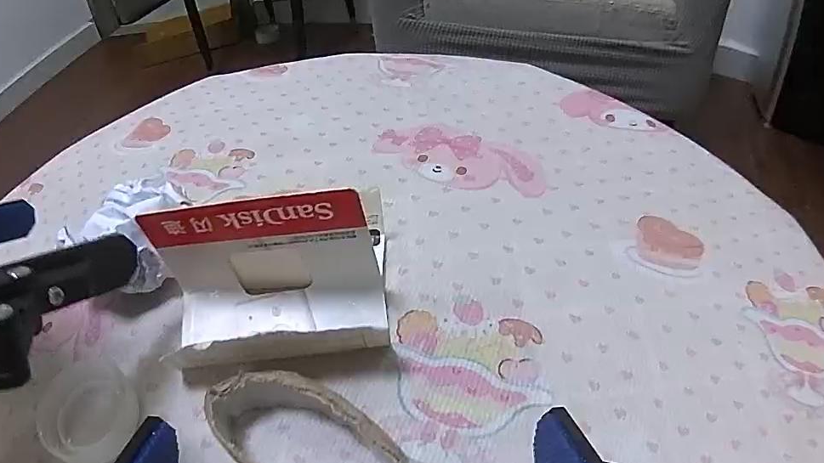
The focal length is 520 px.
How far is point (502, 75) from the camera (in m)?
0.281
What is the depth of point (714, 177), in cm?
20.6
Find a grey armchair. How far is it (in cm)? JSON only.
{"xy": [636, 32], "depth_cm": 76.3}
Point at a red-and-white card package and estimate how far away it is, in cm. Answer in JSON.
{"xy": [272, 273], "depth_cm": 18.2}
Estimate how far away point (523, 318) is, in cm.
17.3
